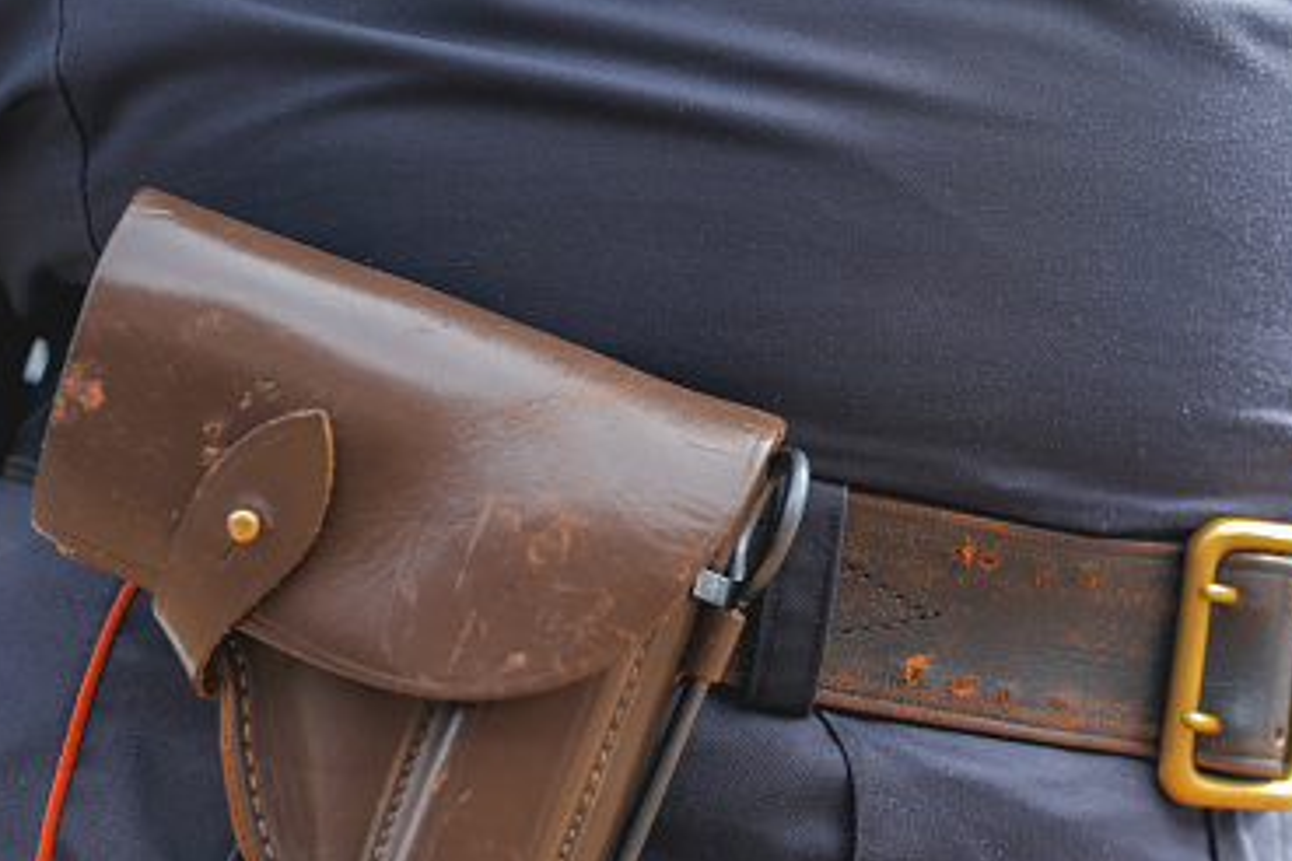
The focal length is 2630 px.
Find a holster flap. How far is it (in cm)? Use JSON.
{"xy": [407, 467], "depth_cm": 48.6}
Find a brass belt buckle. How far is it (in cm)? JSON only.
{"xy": [1192, 666], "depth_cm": 55.1}
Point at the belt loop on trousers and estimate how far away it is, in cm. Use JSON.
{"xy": [800, 610], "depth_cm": 51.6}
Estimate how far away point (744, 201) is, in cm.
51.5
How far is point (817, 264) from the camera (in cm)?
51.8
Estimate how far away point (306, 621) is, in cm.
48.3
